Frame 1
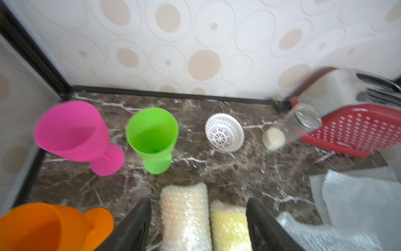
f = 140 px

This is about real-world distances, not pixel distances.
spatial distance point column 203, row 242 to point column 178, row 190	0.10 m
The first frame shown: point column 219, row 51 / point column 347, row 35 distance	0.36 m
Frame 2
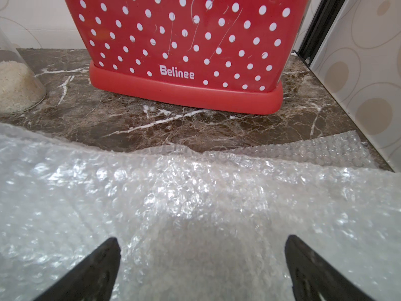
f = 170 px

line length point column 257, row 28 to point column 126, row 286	0.23 m
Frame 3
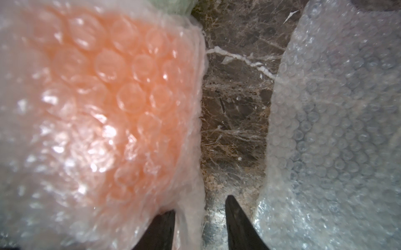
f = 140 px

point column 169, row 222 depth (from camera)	0.08 m
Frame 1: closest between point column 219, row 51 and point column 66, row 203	Point column 66, row 203
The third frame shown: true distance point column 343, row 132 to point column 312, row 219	0.09 m
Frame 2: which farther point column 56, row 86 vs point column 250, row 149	Point column 56, row 86
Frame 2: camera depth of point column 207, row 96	0.22 m
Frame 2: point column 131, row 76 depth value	0.22 m
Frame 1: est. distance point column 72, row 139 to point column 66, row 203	0.15 m
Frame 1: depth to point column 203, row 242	0.26 m
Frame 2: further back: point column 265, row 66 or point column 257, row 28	Point column 265, row 66
